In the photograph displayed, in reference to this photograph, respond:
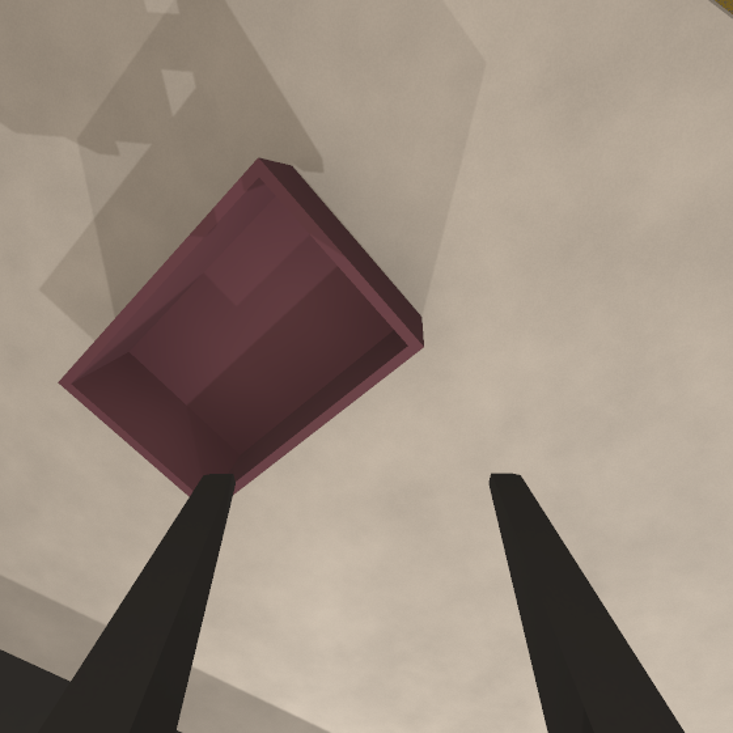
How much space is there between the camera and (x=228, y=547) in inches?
10.47

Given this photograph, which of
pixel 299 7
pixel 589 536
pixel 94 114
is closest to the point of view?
pixel 299 7

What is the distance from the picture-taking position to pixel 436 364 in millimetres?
209

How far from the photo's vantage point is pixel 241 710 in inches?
12.77

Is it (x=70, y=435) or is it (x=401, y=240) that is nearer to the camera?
(x=401, y=240)

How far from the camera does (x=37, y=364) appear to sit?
231 millimetres

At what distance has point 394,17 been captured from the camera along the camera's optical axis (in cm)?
16.1

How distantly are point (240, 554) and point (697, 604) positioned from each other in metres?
0.267

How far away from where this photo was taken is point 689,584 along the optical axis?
9.52 inches

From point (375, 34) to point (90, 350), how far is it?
0.542 ft

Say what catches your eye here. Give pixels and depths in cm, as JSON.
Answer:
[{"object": "tray", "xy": [246, 335], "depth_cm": 21.0}]

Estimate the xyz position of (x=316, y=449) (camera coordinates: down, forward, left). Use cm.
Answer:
(4.5, 23.4, 2.7)

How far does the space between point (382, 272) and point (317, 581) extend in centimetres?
19.5

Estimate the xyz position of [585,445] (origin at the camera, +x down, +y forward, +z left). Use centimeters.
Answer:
(4.0, 21.7, -11.0)

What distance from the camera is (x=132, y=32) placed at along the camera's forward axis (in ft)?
0.560

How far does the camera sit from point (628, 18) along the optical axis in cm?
15.4

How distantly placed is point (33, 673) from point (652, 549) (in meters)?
0.599

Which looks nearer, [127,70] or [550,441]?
[127,70]
